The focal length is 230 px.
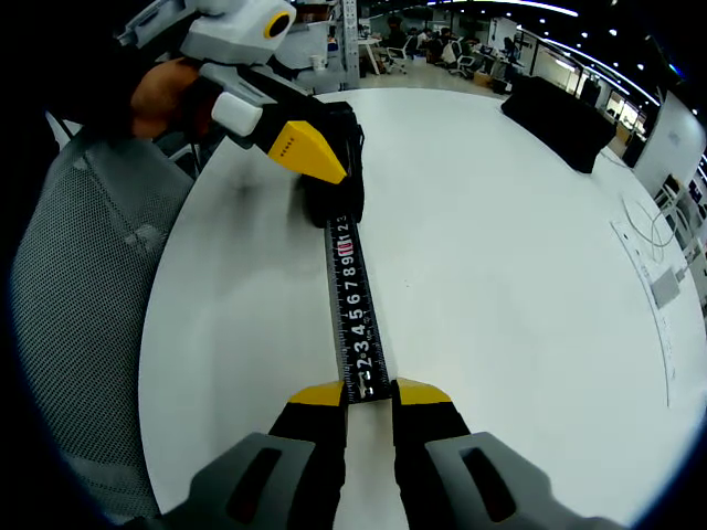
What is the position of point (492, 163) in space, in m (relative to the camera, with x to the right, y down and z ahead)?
(0.156, -0.129, 0.231)

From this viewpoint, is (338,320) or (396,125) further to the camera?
(396,125)

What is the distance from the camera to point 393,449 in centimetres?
10.1

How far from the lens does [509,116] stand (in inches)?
13.01

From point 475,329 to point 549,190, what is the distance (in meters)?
0.22

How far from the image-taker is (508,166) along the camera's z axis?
9.07 inches

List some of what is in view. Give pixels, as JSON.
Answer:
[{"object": "grey mesh chair", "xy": [87, 332]}]

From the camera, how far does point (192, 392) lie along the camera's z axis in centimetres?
11.7

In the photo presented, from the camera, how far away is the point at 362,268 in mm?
149

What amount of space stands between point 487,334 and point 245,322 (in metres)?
0.16

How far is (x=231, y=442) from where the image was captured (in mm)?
102

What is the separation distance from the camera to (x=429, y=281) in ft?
0.51

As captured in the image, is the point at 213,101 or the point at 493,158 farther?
the point at 493,158

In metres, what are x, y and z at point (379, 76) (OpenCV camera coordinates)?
(0.277, -3.155, 2.847)

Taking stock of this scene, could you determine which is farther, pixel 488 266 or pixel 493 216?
pixel 493 216

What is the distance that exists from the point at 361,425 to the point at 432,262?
117 millimetres

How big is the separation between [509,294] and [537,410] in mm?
87

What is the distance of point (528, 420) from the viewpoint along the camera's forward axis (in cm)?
9.9
